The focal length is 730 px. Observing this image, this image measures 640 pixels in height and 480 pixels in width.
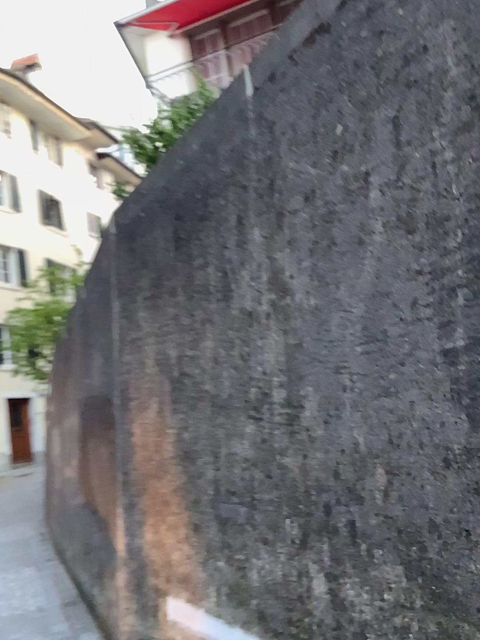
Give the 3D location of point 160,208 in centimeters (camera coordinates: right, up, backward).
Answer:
(-42, 59, -392)

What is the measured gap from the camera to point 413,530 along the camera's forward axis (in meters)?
2.16

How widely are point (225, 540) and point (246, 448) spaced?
17.0 inches

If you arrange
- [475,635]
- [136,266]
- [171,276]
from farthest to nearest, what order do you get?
[136,266]
[171,276]
[475,635]

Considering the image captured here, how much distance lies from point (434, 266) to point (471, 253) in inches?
5.7

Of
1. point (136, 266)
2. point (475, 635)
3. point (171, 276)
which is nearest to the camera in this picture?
point (475, 635)

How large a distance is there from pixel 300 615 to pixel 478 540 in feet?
2.99

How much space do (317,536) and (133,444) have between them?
174cm

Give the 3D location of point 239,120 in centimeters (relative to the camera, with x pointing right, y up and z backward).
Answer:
(0, 88, -321)

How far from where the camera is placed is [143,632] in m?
3.85

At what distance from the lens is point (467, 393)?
202cm

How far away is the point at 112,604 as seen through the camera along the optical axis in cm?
440

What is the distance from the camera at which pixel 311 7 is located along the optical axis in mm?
2710

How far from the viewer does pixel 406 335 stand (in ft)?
7.34

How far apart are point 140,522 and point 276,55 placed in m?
2.48

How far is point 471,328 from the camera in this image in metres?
2.02

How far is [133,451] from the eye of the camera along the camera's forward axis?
13.3 feet

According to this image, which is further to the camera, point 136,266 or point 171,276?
point 136,266

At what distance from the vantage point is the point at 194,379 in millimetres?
3437

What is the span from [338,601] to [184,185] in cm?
210

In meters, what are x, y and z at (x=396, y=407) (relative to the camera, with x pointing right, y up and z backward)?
(0.48, -0.27, -2.25)
